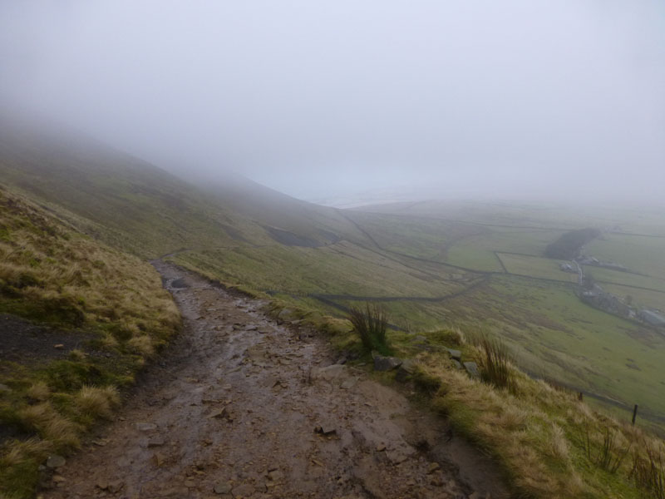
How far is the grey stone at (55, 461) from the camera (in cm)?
488.9
